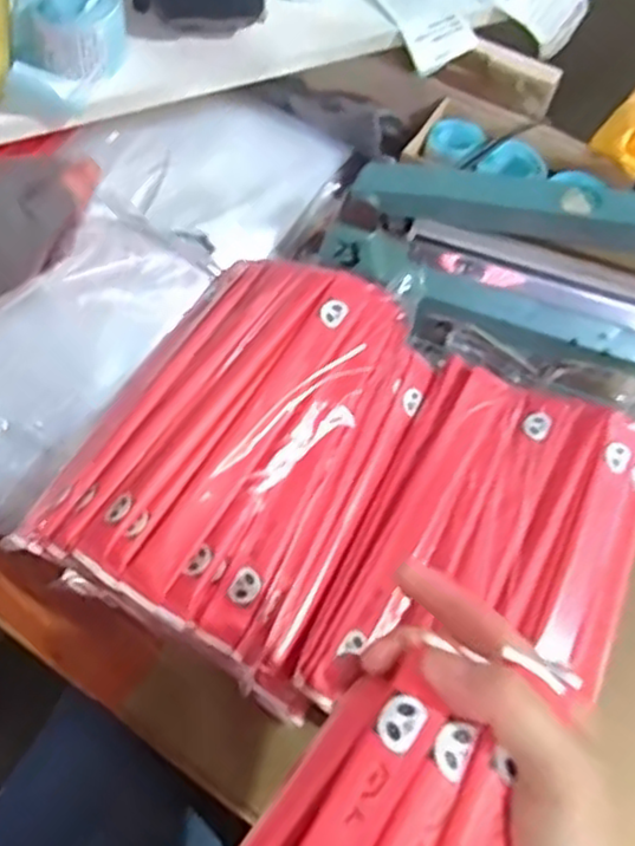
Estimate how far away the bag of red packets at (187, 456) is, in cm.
47.8
